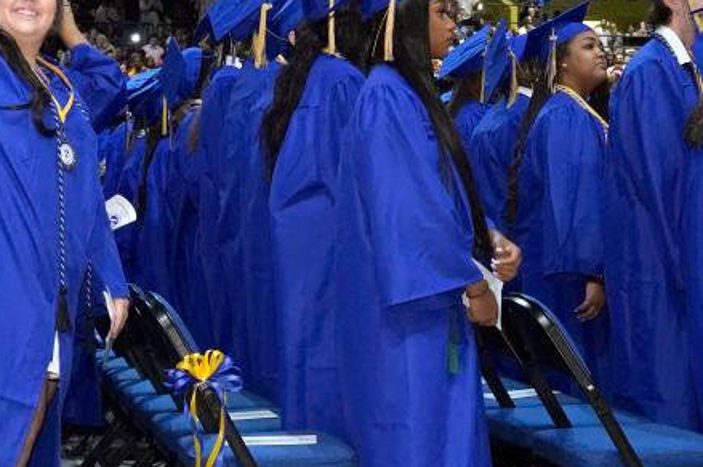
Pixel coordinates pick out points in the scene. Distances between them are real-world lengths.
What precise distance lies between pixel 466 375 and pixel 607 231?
129 cm

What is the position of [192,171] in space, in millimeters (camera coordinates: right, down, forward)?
(-659, -256, 6352)

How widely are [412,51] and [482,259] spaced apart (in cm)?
59

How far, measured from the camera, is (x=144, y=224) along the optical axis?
7.47 m

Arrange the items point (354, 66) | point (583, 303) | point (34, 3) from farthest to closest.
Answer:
point (583, 303) → point (354, 66) → point (34, 3)

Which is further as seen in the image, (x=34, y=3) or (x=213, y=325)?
(x=213, y=325)

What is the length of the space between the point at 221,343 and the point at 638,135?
1.83 meters

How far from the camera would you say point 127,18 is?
23.5 m

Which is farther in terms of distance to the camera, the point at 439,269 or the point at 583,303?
the point at 583,303

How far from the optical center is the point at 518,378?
5642mm

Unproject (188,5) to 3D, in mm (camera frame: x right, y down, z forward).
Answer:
(-2539, -3561, 23712)

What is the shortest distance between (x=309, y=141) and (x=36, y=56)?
3.15 feet

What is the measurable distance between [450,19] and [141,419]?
4.99 feet

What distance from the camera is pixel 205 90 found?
6.33 m

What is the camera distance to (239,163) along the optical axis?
5354 mm

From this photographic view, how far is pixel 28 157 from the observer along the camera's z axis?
366 centimetres

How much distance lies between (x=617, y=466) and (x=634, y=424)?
17.4 inches

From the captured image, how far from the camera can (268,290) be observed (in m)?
5.03

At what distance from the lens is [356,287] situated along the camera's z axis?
4087 mm

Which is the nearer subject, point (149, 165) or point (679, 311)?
point (679, 311)

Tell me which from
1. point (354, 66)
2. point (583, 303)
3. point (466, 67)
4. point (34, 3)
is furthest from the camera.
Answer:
point (466, 67)

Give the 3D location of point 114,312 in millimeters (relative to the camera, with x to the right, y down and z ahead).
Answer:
(-596, 201, 3834)

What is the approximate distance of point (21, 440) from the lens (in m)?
3.59
